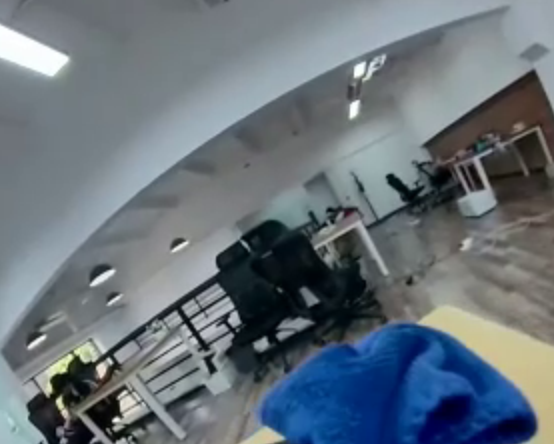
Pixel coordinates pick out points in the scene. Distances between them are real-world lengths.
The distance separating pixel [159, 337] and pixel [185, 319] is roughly 1.2 ft.
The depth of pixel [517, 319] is 3.8 ft.
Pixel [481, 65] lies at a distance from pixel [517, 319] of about 13.8 ft.
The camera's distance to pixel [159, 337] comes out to 9.9 ft.
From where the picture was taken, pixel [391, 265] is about 11.3 ft away.
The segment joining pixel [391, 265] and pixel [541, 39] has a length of 10.3 ft.
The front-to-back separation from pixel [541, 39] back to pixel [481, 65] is 4.6 ft.
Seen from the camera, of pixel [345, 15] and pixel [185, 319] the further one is pixel [185, 319].
